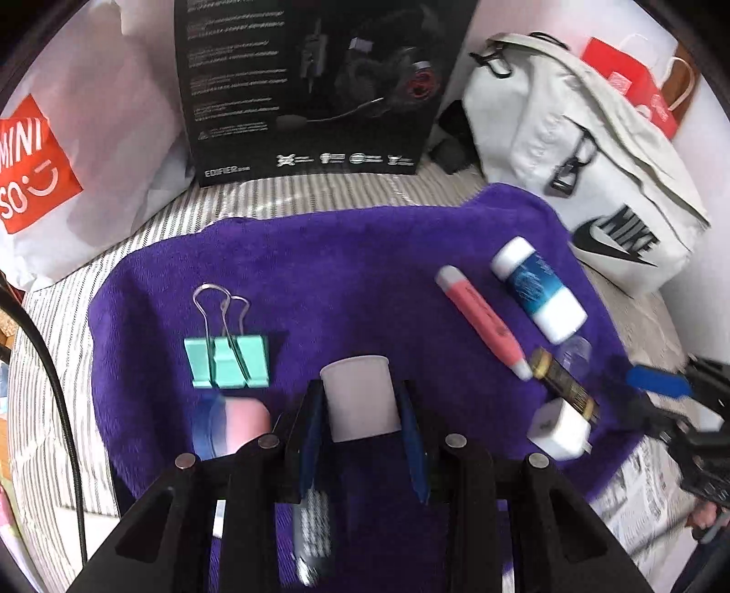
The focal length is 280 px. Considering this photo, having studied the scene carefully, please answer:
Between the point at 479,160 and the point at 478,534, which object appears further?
the point at 479,160

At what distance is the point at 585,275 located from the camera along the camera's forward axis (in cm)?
18.0

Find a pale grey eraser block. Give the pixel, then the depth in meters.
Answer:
(358, 397), 0.102 meters

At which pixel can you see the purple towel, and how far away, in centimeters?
(346, 273), 17.2 centimeters

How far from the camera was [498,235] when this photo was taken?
0.630 ft

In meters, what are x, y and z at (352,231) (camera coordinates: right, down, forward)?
(-0.005, -0.051, 0.161)

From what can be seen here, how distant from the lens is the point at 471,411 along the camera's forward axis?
0.476ft

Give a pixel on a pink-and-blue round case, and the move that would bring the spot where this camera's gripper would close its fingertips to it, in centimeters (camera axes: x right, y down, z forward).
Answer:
(232,426), offset (-5.6, 1.3, -2.4)

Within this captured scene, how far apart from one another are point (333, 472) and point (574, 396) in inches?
6.52

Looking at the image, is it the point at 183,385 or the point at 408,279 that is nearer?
the point at 183,385

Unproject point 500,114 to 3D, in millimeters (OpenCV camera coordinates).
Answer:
(134, -194, 192)

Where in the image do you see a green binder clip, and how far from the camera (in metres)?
(226,360), 0.124 metres

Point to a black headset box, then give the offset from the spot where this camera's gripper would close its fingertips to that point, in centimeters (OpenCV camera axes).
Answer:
(315, 82), offset (-3.3, -20.5, 1.8)

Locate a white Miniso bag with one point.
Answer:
[68, 136]

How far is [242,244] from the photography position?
143 mm

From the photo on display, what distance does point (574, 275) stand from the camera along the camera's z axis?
0.185m

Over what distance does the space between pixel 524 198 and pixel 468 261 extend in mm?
87

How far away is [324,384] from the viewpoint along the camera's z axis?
0.112 metres

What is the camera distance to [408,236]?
0.572 ft

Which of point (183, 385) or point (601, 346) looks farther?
point (601, 346)

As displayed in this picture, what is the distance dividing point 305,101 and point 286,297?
15.0cm

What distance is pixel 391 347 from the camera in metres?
0.156

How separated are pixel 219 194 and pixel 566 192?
303 millimetres
